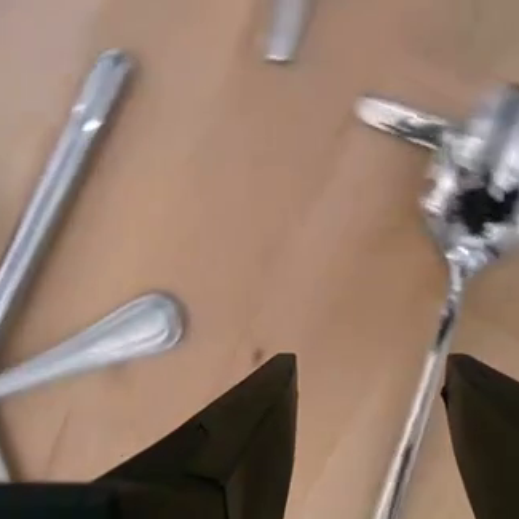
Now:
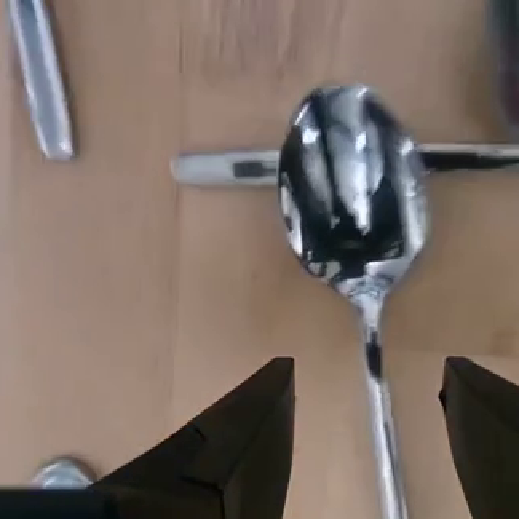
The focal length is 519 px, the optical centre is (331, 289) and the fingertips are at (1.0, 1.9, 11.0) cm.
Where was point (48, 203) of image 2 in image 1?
[250, 91]
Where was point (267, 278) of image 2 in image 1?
[387, 223]
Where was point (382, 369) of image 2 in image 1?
[446, 336]
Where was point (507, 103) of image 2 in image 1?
out of view
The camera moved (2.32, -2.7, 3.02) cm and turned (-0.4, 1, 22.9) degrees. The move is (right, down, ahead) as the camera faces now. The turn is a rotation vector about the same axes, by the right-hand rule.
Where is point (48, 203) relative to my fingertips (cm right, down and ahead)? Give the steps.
Match in image 1: (250, 91)
Lens distortion: small
Corrected for the turn = (250, 91) rotated by (0.4, -1, -22.9) degrees = (169, 135)
Shift in x = 169 − 48 = 121 px
Pixels from centre = 169 − 331 = -162 px
Depth = (focal length × move right − pixels from centre × move ahead) ÷ shift = (519 × 2.32 − (-162) × 3.02) ÷ 121 = (1204.08 − (-489.24)) ÷ 121 = 1693.32 ÷ 121 = 14.0 cm
Right of the camera = (x − centre x) × depth ÷ focal length = (48 − 331) × 14.0 ÷ 519 = -7.6 cm
Down from the camera = (y − centre y) × depth ÷ focal length = (203 − 289) × 14.0 ÷ 519 = -2.3 cm
From the fingertips = (right, down, depth) − fingertips = (-7.6, -2.3, 14.0) − (1.0, 1.9, 11.0) = (-8.6, -4.2, 3.0) cm
Would the fingertips close on that exact spot? no
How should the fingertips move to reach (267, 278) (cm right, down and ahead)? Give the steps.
Match in image 1: (387, 223)
Lens distortion: small
Corrected for the turn = (387, 223) rotated by (0.4, -1, -22.9) degrees = (347, 205)
Shift in x = 347 − 267 = 80 px
Pixels from centre = 347 − 331 = 16 px
Depth = (focal length × move right − pixels from centre × move ahead) ÷ shift = (519 × 2.32 − 16 × 3.02) ÷ 80 = (1204.08 − 48.32) ÷ 80 = 1155.76 ÷ 80 = 14.4 cm
Right of the camera = (x − centre x) × depth ÷ focal length = (267 − 331) × 14.4 ÷ 519 = -1.8 cm
Down from the camera = (y − centre y) × depth ÷ focal length = (278 − 289) × 14.4 ÷ 519 = -0.3 cm
From the fingertips = (right, down, depth) − fingertips = (-1.8, -0.3, 14.4) − (1.0, 1.9, 11.0) = (-2.8, -2.2, 3.4) cm
Would the fingertips close on that exact spot? no
